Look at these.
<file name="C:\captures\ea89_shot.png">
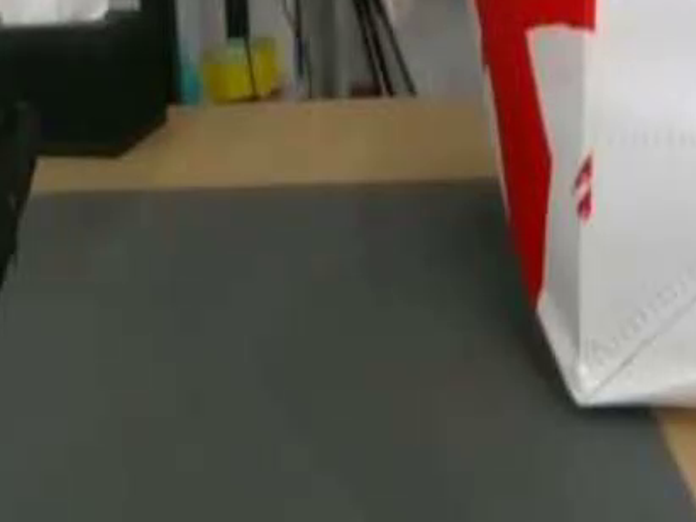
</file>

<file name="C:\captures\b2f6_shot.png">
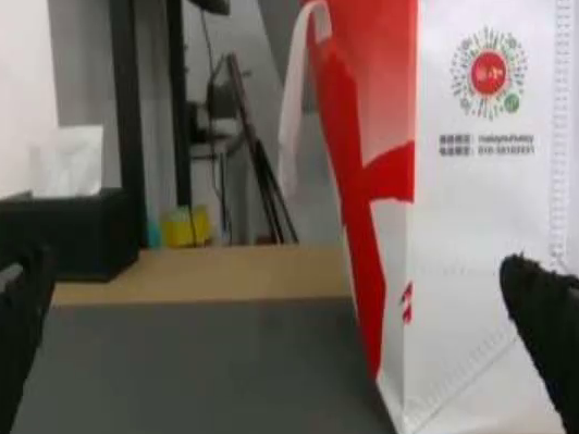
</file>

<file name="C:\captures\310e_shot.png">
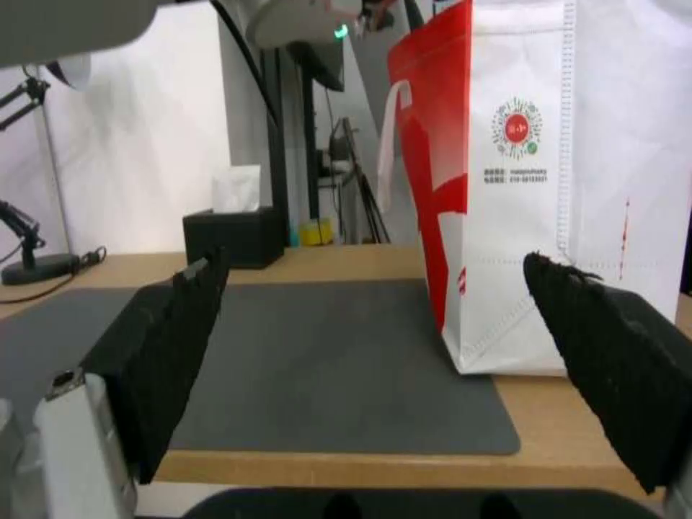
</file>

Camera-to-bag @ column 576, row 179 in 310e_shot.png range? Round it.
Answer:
34 cm
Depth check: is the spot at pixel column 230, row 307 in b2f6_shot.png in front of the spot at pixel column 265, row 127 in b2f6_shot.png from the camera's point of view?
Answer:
yep
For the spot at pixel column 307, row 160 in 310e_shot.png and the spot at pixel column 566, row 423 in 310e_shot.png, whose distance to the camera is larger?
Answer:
the spot at pixel column 307, row 160 in 310e_shot.png
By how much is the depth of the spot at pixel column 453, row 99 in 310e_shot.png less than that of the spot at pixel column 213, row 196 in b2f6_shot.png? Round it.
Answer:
172 cm
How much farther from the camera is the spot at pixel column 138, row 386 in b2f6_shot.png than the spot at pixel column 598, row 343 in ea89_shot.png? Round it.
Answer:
9 cm
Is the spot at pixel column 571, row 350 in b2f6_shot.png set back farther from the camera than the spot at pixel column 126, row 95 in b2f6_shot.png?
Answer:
nope
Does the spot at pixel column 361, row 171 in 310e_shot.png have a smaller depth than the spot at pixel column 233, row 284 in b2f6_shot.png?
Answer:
nope
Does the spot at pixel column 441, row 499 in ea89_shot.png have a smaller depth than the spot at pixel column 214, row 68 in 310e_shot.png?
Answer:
yep
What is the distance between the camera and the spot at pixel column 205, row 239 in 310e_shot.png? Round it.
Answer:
81 cm
